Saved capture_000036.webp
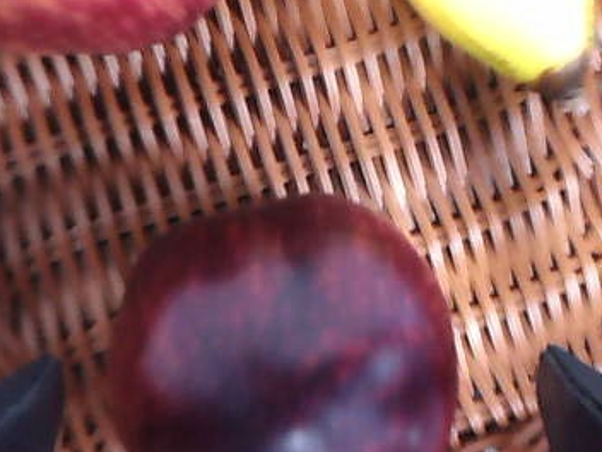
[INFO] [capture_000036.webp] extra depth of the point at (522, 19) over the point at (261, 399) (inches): 1.0
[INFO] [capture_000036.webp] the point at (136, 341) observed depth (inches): 4.9
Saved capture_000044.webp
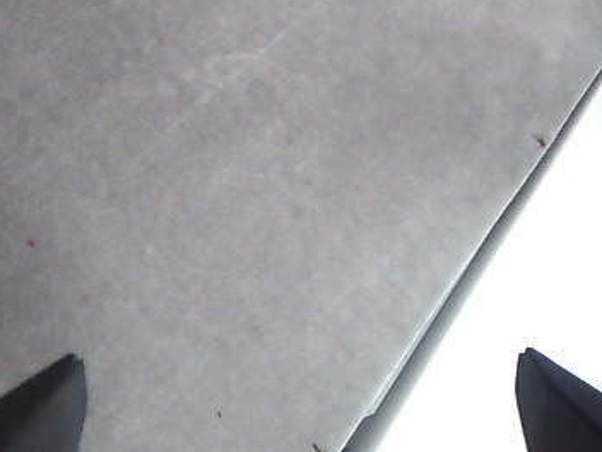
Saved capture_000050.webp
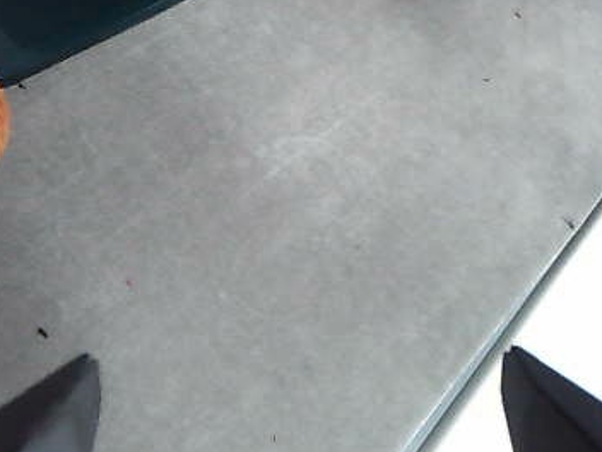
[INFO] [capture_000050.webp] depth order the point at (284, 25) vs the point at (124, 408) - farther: point at (284, 25)
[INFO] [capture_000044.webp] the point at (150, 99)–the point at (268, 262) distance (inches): 3.4
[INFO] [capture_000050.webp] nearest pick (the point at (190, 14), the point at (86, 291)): point at (86, 291)
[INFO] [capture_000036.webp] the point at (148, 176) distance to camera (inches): 6.8
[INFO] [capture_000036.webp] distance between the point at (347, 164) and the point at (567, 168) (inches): 2.0
